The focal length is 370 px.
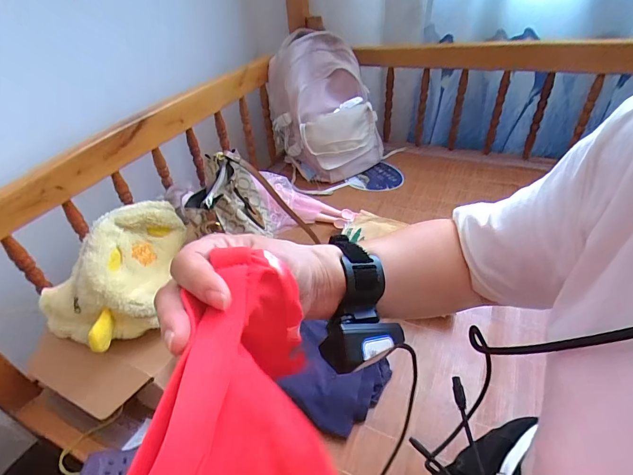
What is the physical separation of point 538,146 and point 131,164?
3.761 ft

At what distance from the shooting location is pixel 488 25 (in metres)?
1.109

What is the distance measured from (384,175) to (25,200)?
0.883m

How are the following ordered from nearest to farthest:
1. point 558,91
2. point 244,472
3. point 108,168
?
point 244,472
point 108,168
point 558,91

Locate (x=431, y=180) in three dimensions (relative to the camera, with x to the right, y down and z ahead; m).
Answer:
(0.340, -0.167, 1.103)

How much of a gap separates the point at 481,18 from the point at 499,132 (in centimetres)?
33.3

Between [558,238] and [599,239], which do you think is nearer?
[599,239]

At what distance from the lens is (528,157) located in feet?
3.874

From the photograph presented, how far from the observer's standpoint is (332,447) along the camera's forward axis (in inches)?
21.73

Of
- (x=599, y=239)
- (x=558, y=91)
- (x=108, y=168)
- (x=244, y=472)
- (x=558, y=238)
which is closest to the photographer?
(x=244, y=472)

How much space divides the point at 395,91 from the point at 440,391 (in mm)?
1012

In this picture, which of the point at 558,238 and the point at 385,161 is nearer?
the point at 558,238

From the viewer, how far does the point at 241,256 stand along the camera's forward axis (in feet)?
0.686

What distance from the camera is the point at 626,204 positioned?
0.657 ft

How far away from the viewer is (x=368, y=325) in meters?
0.293

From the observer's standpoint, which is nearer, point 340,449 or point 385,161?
point 340,449

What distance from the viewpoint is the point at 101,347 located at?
56.2 cm

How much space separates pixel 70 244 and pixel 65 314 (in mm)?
164

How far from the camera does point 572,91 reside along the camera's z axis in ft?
3.601

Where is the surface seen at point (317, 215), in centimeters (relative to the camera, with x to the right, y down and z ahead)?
(0.2, -5.9, 98.8)

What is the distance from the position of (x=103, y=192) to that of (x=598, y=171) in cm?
80.8

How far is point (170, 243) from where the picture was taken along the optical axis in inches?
26.78

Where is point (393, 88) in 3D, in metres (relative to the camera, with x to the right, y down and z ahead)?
(0.261, -0.508, 1.269)
